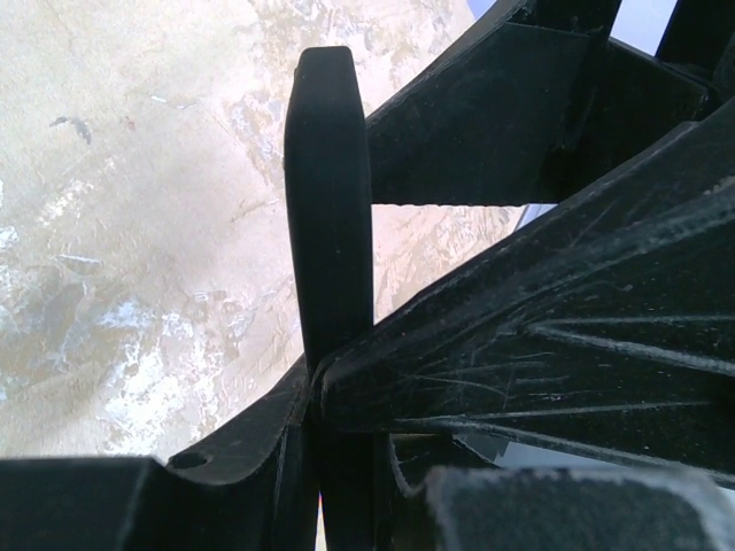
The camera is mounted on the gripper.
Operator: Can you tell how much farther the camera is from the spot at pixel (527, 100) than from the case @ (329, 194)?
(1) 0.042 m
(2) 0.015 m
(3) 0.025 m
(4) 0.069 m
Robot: (4)
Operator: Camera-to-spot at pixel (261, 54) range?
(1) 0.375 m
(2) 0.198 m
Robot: (1)
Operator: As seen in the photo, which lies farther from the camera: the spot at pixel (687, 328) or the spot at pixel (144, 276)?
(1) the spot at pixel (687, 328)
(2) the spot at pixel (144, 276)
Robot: (2)
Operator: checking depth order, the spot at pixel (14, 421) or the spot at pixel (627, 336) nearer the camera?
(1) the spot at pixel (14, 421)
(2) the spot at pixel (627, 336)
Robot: (2)
